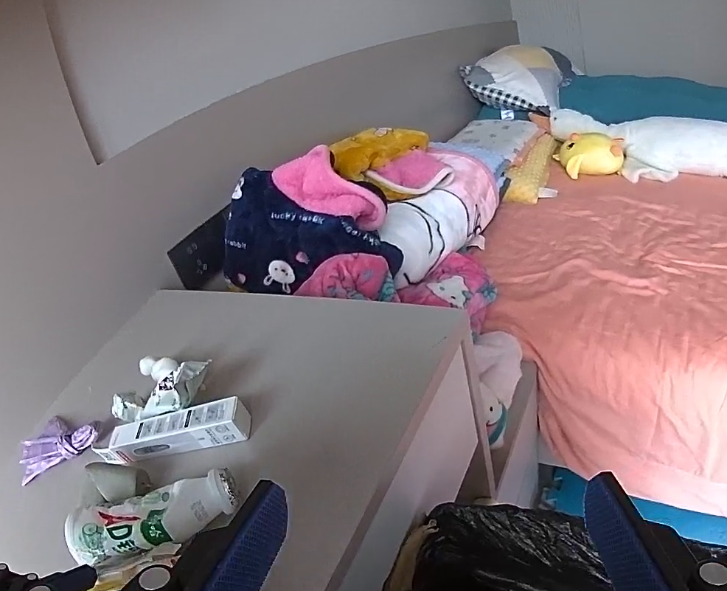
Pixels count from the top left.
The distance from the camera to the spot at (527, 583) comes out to 33 cm.
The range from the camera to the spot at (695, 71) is 190 cm.
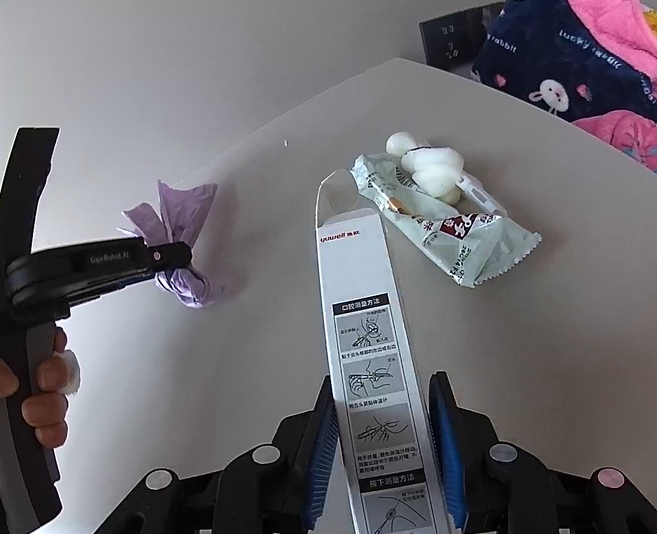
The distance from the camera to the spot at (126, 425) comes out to 22 cm.
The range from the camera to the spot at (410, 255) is 22 cm.
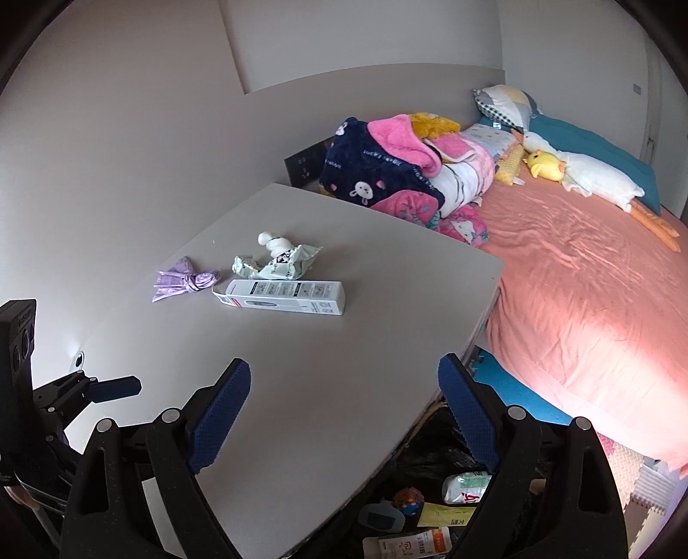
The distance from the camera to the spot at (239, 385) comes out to 10 cm.
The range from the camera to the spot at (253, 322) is 30 cm.
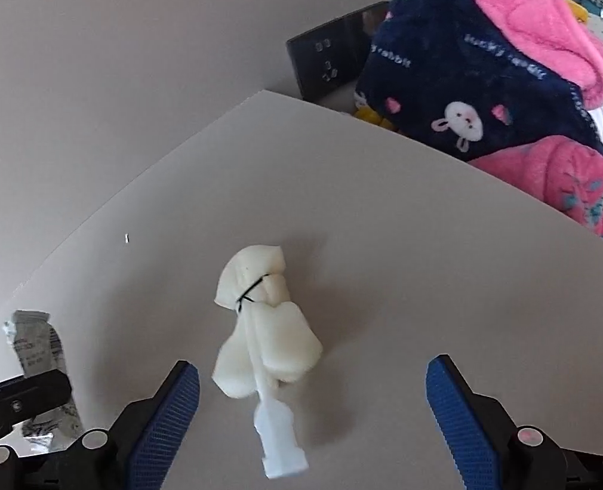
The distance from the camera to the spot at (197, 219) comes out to 25 cm.
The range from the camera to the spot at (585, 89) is 25 cm.
